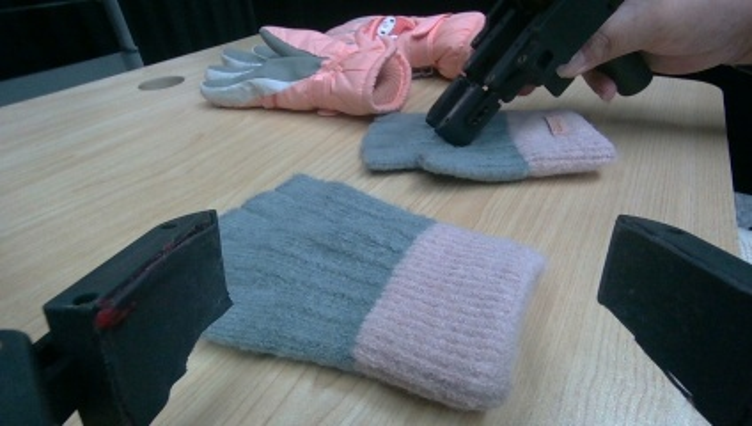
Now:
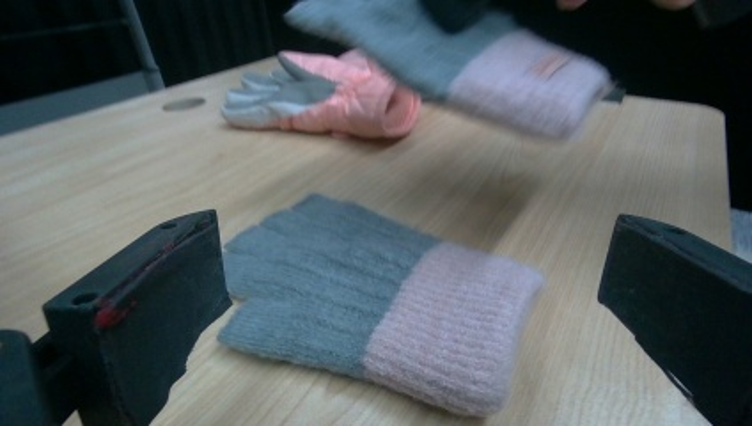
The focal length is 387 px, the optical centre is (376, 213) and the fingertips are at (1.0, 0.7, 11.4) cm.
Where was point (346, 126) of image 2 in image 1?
[333, 104]
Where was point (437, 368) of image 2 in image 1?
[433, 359]
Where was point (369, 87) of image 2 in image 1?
[357, 62]
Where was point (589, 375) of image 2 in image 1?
[595, 362]
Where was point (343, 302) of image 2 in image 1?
[331, 289]
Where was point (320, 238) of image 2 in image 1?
[305, 221]
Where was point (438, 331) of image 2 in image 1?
[435, 319]
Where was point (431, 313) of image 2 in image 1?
[427, 299]
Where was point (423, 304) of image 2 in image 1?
[418, 290]
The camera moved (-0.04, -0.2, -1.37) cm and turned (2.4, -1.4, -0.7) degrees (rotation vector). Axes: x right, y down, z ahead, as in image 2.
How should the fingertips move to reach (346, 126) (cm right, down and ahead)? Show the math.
Same point in image 1: (333, 104)
Lens distortion: small
Without the rotation = (333, 104) rotated by (-2.4, 1.4, 0.7) degrees = (344, 121)
Shift in y = 121 - 126 = -5 px, too small to triangulate
Depth by eye ≈ 33.0 cm
Right of the camera = (x - centre x) × depth / focal length = (346 - 376) × 33.0 / 387 = -2.6 cm
Down from the camera = (y - centre y) × depth / focal length = (126 - 213) × 33.0 / 387 = -7.4 cm
Offset = (right, down, depth) - fingertips = (-2.6, -7.4, 33.0) - (1.0, 0.7, 11.4) = (-3.6, -8.1, 21.6) cm
Would the fingertips close on that exact spot? no
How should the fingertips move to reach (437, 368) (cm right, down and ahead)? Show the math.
Same point in image 1: (433, 359)
Lens distortion: small
Without the rotation = (433, 359) rotated by (-2.4, 1.4, 0.7) degrees = (442, 379)
Shift in y = 379 - 368 = 11 px
Pixels from centre = 379 - 213 = 166 px
Depth = (focal length × move down - pixels from centre × move ahead) / shift = (387 × (-0.2) - 166 × (-1.37)) / 11 = (-77.4 - (-227.42)) / 11 = 150.02 / 11 = 13.6 cm
Right of the camera = (x - centre x) × depth / focal length = (437 - 376) × 13.6 / 387 = 2.1 cm
Down from the camera = (y - centre y) × depth / focal length = (368 - 213) × 13.6 / 387 = 5.4 cm
Offset = (right, down, depth) - fingertips = (2.1, 5.4, 13.6) - (1.0, 0.7, 11.4) = (1.1, 4.7, 2.2) cm
Would the fingertips close on that exact spot? no
